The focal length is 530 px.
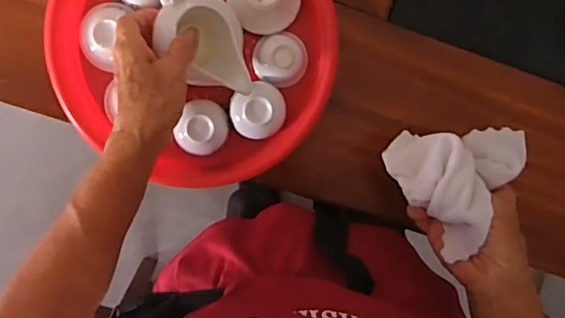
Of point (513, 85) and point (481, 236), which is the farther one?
point (513, 85)

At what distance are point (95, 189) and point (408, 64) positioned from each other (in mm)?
315

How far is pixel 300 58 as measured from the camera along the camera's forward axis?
49.6 cm

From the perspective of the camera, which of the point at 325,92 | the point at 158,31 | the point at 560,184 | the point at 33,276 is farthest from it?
the point at 560,184

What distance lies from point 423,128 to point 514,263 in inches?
6.81

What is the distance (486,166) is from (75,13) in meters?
0.379

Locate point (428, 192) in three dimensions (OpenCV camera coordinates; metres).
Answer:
(0.117, 0.027, 0.424)

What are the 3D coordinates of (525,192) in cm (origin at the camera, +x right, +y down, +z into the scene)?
(26.2, 3.7, 57.3)

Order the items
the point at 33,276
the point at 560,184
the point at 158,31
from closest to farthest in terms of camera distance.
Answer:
1. the point at 33,276
2. the point at 158,31
3. the point at 560,184

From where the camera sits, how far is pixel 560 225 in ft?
1.889

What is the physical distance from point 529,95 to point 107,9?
422 mm

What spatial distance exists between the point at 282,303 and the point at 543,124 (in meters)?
0.357

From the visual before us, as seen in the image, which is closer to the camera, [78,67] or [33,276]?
[33,276]

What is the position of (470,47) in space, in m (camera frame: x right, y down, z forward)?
(0.196, -0.116, 0.551)

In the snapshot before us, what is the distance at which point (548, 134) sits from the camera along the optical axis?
1.796 ft

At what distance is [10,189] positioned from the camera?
4.003 ft

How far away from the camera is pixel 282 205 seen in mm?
525

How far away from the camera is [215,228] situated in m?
0.512

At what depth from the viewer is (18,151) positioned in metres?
1.203

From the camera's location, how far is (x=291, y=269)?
42.3 cm

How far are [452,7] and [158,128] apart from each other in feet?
1.082

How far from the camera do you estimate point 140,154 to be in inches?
15.07

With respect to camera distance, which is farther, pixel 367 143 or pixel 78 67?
pixel 367 143
